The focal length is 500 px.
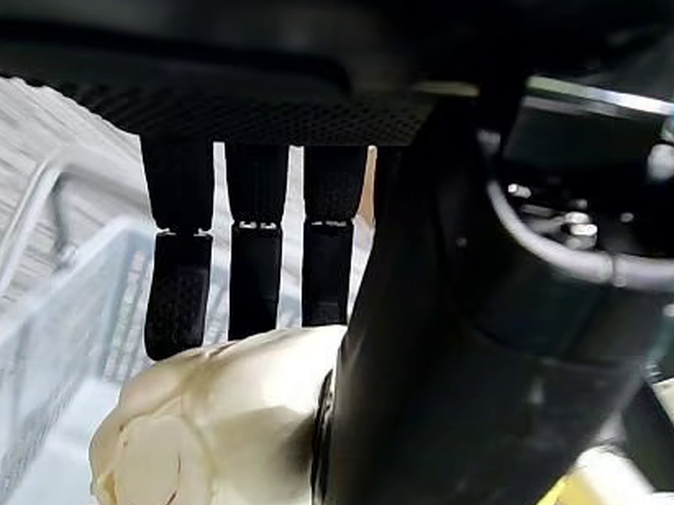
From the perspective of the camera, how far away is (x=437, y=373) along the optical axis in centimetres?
6.2

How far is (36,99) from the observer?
112.9cm

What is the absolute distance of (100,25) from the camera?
0.178 ft

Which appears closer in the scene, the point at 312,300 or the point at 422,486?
the point at 422,486

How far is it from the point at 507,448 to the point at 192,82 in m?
0.06

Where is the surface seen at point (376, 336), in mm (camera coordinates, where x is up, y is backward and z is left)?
(-12, -69, -5)

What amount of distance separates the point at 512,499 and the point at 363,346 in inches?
1.20

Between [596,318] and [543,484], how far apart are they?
30 mm

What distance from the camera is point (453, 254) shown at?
0.06 m

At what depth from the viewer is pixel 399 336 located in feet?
0.21

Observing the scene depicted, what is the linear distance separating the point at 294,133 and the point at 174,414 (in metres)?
0.05

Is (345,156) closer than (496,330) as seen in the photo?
No

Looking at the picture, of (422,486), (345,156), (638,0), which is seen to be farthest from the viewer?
(345,156)

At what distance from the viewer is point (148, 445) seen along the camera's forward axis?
0.09m

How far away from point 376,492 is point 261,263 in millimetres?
91

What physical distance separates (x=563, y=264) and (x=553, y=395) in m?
0.02

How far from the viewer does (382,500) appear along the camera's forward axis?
0.257ft

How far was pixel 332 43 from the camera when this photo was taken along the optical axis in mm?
56

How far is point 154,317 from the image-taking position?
0.14 meters

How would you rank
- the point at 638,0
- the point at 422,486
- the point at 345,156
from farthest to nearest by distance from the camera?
the point at 345,156 → the point at 422,486 → the point at 638,0

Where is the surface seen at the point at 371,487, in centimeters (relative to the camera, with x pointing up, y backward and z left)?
(-3.7, -7.8, -0.5)

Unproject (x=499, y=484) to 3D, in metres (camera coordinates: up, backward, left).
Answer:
(-0.032, -0.069, -0.022)
